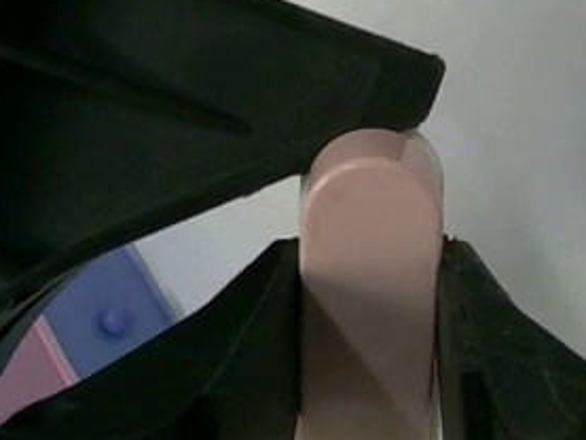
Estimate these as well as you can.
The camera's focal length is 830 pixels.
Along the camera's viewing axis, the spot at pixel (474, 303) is 11 centimeters out.
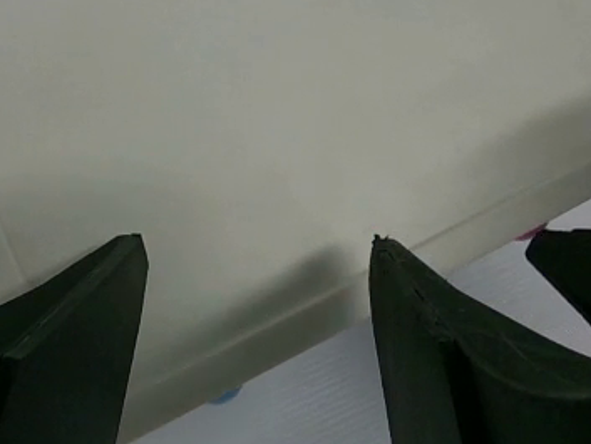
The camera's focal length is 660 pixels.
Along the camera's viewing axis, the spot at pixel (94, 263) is 12 centimeters out.
